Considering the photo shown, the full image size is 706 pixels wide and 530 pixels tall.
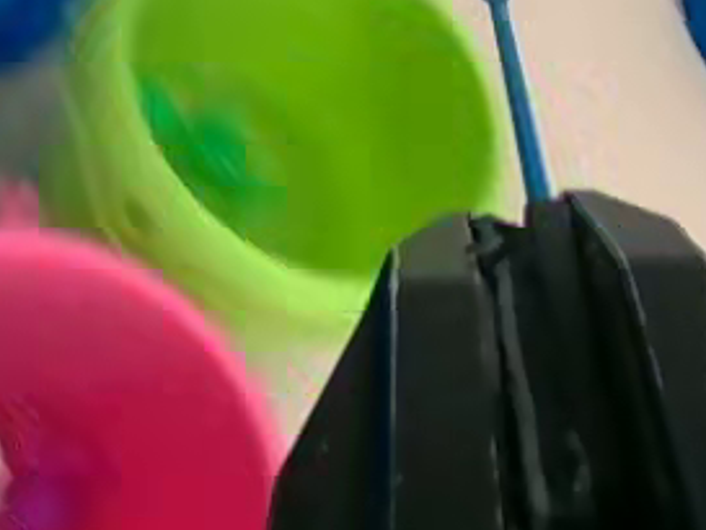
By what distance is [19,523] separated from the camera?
0.251m

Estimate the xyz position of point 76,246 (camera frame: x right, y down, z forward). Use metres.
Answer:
(-0.057, -0.004, 0.216)

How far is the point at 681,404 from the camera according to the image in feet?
0.202

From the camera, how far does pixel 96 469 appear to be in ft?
0.827

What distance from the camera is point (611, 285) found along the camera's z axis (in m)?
0.072

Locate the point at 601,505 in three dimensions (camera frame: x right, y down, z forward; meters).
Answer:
(0.016, 0.015, 0.065)

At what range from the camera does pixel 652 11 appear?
1.634 ft

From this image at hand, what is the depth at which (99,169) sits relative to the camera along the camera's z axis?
24.4 centimetres

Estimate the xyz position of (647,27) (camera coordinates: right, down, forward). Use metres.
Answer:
(0.148, -0.119, 0.492)

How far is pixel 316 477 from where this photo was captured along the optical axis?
0.065 metres

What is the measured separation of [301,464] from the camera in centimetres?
6.7

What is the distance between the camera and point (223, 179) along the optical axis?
0.975ft
